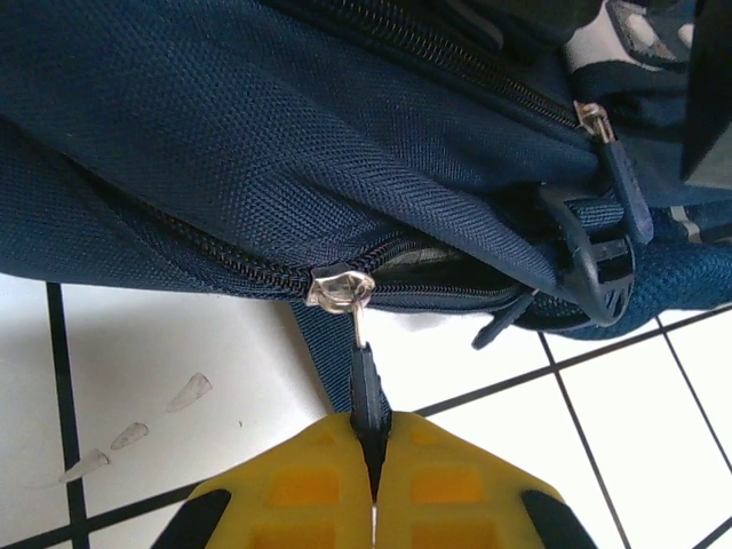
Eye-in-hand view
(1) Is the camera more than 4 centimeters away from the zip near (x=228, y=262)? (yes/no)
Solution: Yes
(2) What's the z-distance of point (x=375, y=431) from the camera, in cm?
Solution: Approximately 8.1 centimeters
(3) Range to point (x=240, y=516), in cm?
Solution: Approximately 5.8 centimeters
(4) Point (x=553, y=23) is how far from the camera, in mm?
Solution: Approximately 78 millimeters
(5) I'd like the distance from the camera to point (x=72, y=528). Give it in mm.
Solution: Approximately 123 millimeters
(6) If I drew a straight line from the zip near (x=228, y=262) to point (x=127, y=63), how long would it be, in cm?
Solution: Approximately 3.6 centimeters
